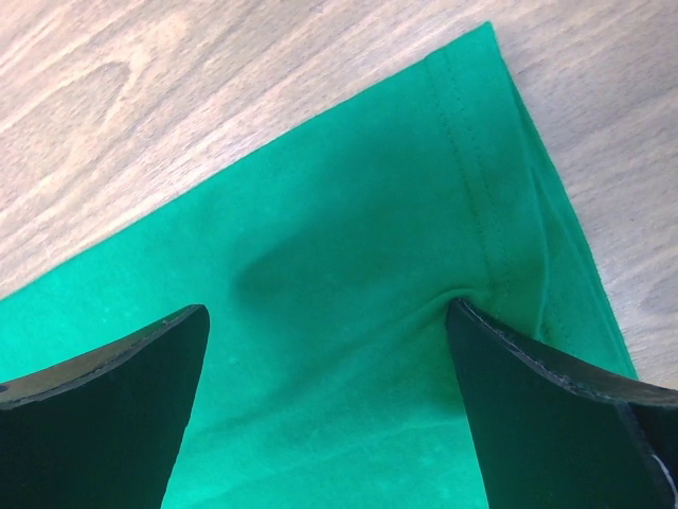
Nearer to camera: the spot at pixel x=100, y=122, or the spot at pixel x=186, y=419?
the spot at pixel x=186, y=419
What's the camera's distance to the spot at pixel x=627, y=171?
0.127 meters
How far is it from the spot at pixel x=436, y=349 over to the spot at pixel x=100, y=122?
0.157 meters
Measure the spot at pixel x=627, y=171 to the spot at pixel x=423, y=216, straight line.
0.063 meters
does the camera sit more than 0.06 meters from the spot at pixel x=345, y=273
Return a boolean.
true
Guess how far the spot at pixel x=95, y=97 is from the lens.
0.162 meters
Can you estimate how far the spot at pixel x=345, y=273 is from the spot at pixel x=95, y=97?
0.120 meters
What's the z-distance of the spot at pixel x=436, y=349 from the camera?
0.150 meters
